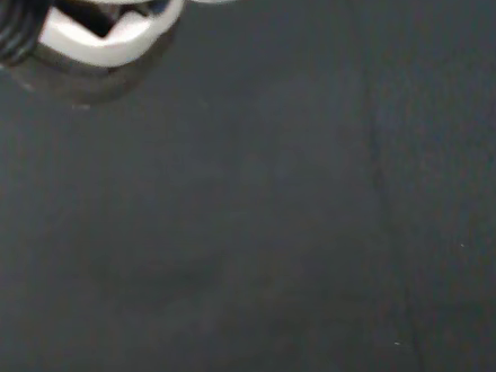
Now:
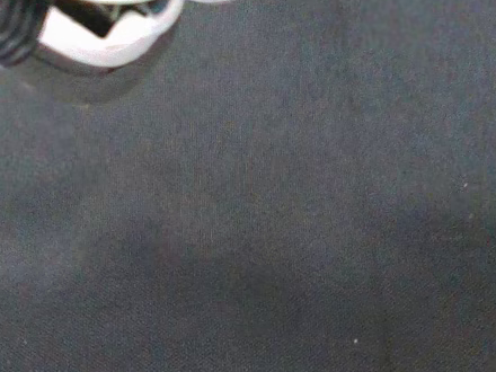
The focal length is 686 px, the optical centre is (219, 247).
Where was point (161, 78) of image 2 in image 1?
[266, 190]
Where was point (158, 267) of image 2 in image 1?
[274, 305]
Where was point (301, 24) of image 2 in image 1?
[353, 150]
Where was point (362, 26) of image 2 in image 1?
[392, 148]
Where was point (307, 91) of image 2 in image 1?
[359, 192]
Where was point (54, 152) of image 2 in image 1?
[204, 241]
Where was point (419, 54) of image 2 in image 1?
[431, 163]
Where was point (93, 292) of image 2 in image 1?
[236, 323]
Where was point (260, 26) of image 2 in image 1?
[327, 153]
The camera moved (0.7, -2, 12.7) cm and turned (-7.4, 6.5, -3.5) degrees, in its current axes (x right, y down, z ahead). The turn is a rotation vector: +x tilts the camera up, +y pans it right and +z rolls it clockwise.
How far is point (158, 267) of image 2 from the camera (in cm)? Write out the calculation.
Same point in image 1: (274, 305)
Lens distortion: small
Corrected for the turn = (274, 305) rotated by (7.4, -6.5, 3.5) degrees = (195, 217)
Disparity in y = 217 - 267 = -50 px
Pixels from centre = 217 - 247 = -30 px
Depth = (focal length · move down - pixels from centre · move ahead) / disparity = (686 · (-2) - (-30) · 12.7) / (-50) = (-1372 - (-381)) / (-50) = -991 / (-50) = 19.8 cm
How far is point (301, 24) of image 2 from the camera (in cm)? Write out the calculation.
Same point in image 1: (353, 150)
Lens distortion: small
Corrected for the turn = (353, 150) rotated by (7.4, -6.5, 3.5) degrees = (284, 66)
Disparity in y = 66 - 24 = 42 px
Pixels from centre = 66 - 247 = -181 px
Depth = (focal length · move down - pixels from centre · move ahead) / disparity = (686 · (-2) - (-181) · 12.7) / 42 = (-1372 - (-2298.7)) / 42 = 926.7 / 42 = 22.1 cm
